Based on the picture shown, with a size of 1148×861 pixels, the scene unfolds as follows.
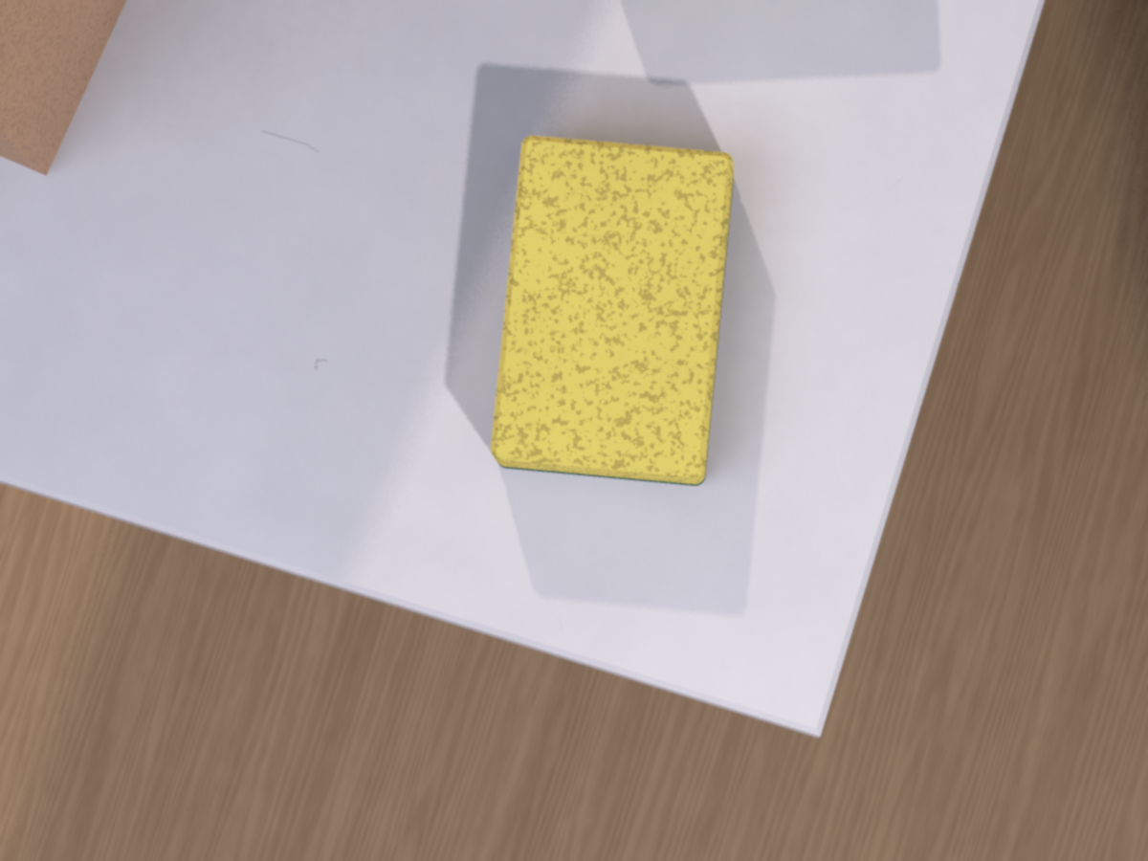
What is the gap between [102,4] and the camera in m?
1.16

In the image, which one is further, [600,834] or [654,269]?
[600,834]

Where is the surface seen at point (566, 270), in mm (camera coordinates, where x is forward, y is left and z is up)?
(1140, 2, 53)

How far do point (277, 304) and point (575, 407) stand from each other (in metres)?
0.12

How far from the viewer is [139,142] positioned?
1.19 m

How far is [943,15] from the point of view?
3.857 ft

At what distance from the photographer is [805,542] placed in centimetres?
115.8

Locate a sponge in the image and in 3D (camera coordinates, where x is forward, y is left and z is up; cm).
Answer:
[612,310], at (113.8, -1.3, 4.0)

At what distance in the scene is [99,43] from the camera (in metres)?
1.18

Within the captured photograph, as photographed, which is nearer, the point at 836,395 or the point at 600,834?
the point at 836,395

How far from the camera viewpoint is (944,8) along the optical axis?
3.858ft

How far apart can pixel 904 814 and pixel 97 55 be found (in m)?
0.91

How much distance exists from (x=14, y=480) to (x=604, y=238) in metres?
0.22

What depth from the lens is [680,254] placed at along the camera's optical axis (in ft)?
3.74

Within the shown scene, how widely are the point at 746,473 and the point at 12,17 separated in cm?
28.7

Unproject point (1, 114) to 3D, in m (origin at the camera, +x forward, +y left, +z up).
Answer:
(1.104, 0.183, 0.101)

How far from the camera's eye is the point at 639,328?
3.729 feet
